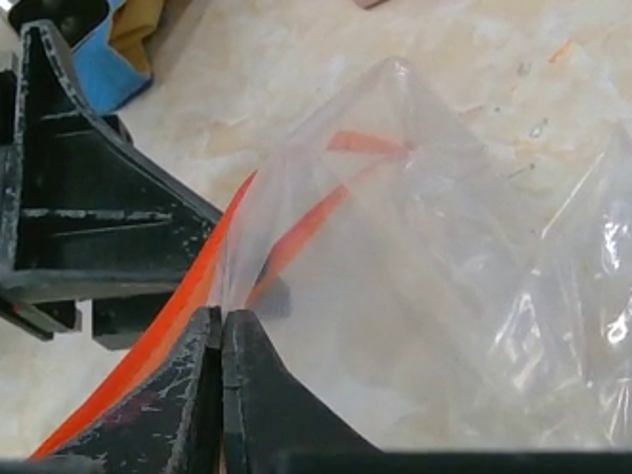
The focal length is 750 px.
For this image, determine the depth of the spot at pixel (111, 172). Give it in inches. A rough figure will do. The spot at pixel (111, 172) sits about 10 in away.
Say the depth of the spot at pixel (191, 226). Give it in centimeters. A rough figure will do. The depth is 24 cm.
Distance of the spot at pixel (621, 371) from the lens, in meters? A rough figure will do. The spot at pixel (621, 371) sits about 0.27 m away.
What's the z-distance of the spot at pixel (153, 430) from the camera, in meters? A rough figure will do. It's roughly 0.09 m from the lens.
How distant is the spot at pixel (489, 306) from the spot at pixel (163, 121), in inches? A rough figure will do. roughly 11 in
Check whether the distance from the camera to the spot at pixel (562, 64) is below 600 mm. Yes.
